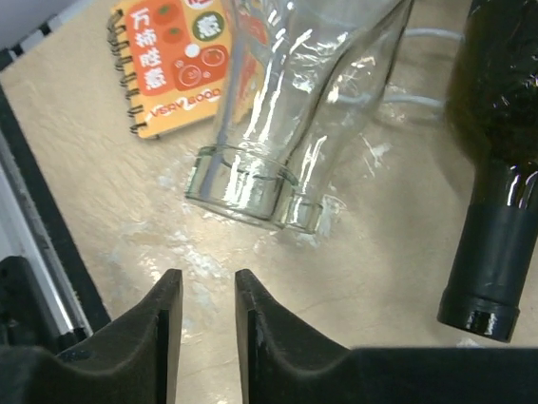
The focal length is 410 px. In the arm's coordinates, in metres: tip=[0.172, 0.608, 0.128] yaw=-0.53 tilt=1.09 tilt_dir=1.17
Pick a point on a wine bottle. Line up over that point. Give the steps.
Wine bottle: pixel (528, 86)
Where the gripper would land: (254, 290)
Offset right in the image: about 0.125 m
Offset up in the image: about 0.078 m
Image right, in the arm's axes = (cos(yaw), sin(yaw)) = (cos(-0.53), sin(-0.53)) = (0.863, -0.506)
Image up, in the arm's axes = (-sin(yaw), cos(yaw)) = (0.506, 0.863)
Move = offset right * image right + offset up * image up = 0.125 * (0.863, -0.506) + 0.078 * (0.506, 0.863) = (0.147, 0.004) m
Goal = tip + move = (0.172, 0.608) + (0.147, 0.004) = (0.319, 0.612) m
Length of the move = sqrt(0.147^2 + 0.004^2) = 0.147 m
Already lined up (within 0.02 m)? 0.147 >= 0.02, so no
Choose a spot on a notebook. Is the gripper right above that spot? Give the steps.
Notebook: pixel (167, 33)
Where the gripper would land: (254, 290)
Offset right in the image: about -0.053 m
Offset up in the image: about 0.174 m
Image right, in the arm's axes = (cos(yaw), sin(yaw)) = (cos(-0.53), sin(-0.53)) = (0.863, -0.506)
Image up, in the arm's axes = (-sin(yaw), cos(yaw)) = (0.506, 0.863)
Move = offset right * image right + offset up * image up = -0.053 * (0.863, -0.506) + 0.174 * (0.506, 0.863) = (0.042, 0.177) m
Goal = tip + move = (0.172, 0.608) + (0.042, 0.177) = (0.214, 0.785) m
Length of the move = sqrt(0.042^2 + 0.177^2) = 0.182 m
Lined up (within 0.02 m)? 0.182 >= 0.02, so no
